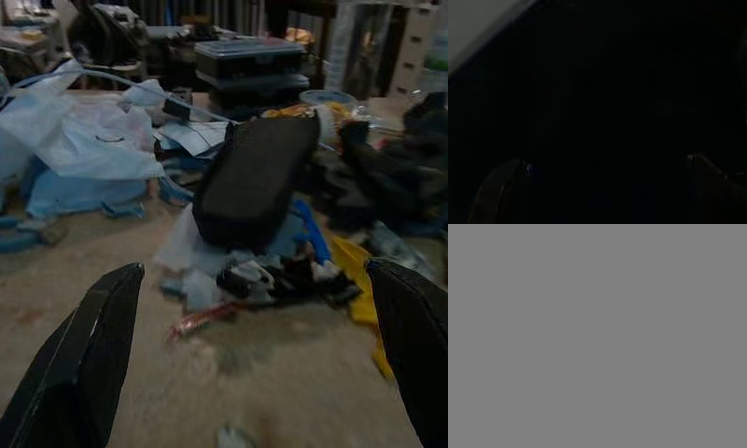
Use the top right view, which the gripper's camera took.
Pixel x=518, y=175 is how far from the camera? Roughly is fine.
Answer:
Around 0.10 meters.
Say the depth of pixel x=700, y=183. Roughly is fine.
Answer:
0.10 meters, roughly.
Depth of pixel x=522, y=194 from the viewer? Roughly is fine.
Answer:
Estimated at 0.10 meters.
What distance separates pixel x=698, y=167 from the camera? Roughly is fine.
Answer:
Looks like 0.11 meters.
